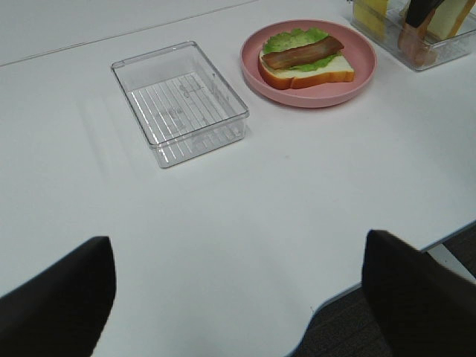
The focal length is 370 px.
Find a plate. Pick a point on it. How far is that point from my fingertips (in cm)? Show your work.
Where the fingertips would meet: pixel (236, 258), depth ~ 12.1 cm
Plate: pixel (359, 52), depth ~ 59.5 cm
Ahead = object depth - fingertip depth = 59.5 - 12.1 = 47.4 cm
Right of the fingertips ~ 19.8 cm
Down from the fingertips ~ -20.9 cm
Total distance = sqrt(ahead**2 + right**2 + down**2) = sqrt(47.4**2 + 19.8**2 + (-20.9)**2) = 55.5 cm
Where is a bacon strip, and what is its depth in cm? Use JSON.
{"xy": [308, 53], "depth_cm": 56.9}
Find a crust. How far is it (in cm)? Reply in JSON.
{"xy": [344, 76], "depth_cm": 56.1}
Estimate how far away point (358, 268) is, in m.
0.38
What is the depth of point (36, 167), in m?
0.47
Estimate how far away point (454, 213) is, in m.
0.42
